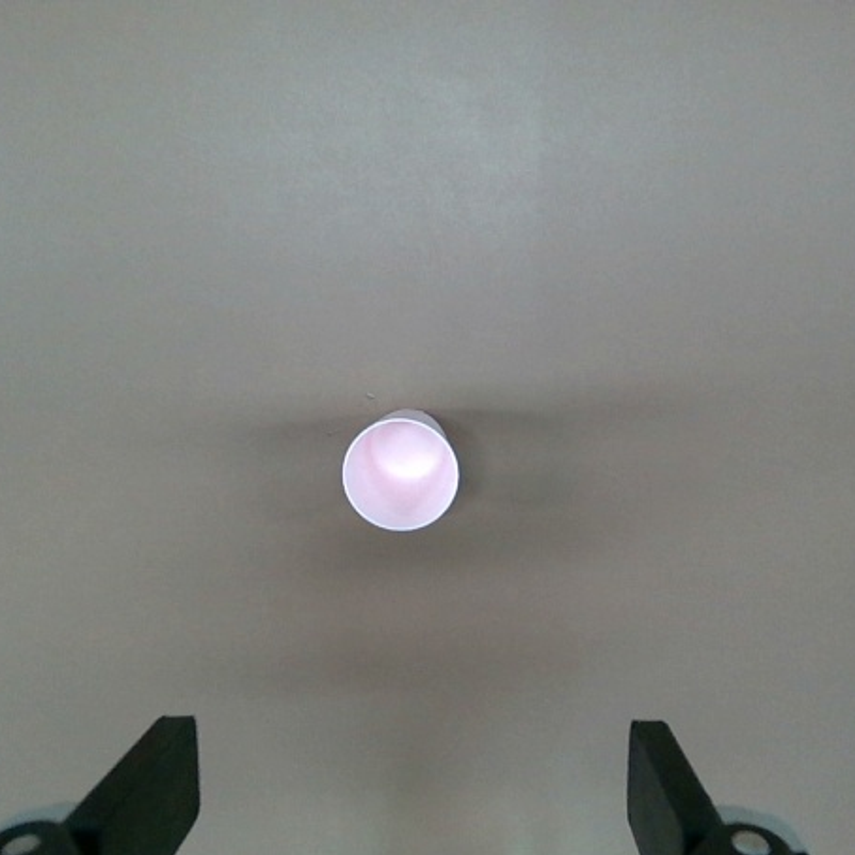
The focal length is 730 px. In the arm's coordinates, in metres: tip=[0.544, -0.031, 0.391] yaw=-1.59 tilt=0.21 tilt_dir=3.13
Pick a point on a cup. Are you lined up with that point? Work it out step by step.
Cup: at (402, 469)
Spot straight below the gripper: (448, 387)
Gap right in the picture ~ -0.035 m
Gap up in the picture ~ -0.060 m
Picture right, in the arm's axes = (cos(yaw), sin(yaw)) = (cos(-1.59), sin(-1.59)) = (-0.019, -1.000)
Picture up, in the arm's axes = (-sin(yaw), cos(yaw)) = (1.000, -0.019)
Move = gap right * picture right + gap up * picture up = -0.035 * (-0.019, -1.000) + (-0.060) * (1.000, -0.019) = (-0.059, 0.036) m
Target = tip + move = (0.544, -0.031) + (-0.059, 0.036) = (0.485, 0.005) m
Length of the move = sqrt((-0.059)**2 + 0.036**2) = 0.069 m
Lined up (within 0.02 m)? 0.069 >= 0.02, so no
